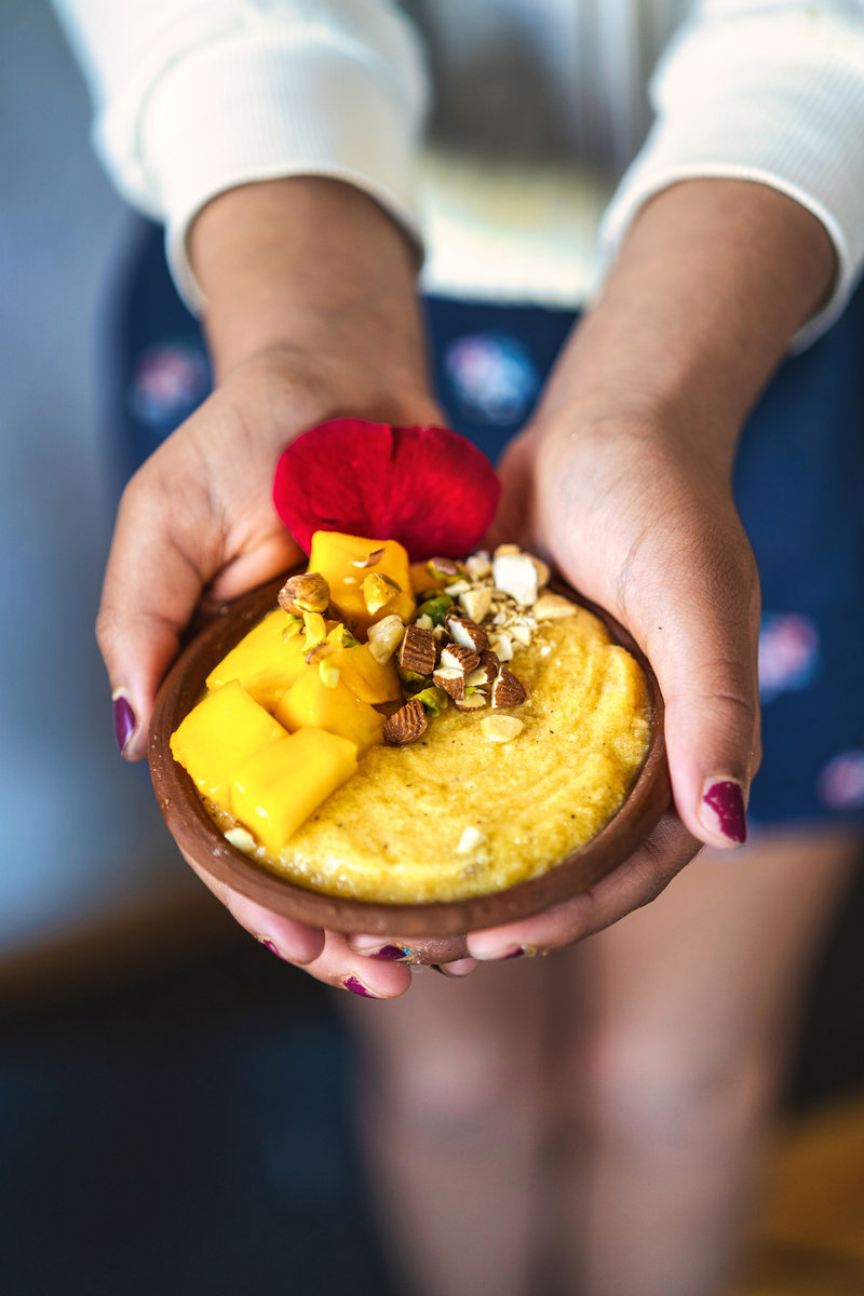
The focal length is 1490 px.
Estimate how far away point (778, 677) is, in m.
0.559
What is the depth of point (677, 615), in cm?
40.7
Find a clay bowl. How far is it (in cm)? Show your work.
Location: (367, 913)
Endpoints: (153, 769), (619, 862)
Size in pixels = √((619 - 153)² + (862 - 769)²) = 475 px
Physical size ≈ 12.3 cm
Distance = focal length · physical size / size in pixels = 1490 · 12.3 / 475 = 38.6 cm
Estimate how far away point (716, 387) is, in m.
0.473
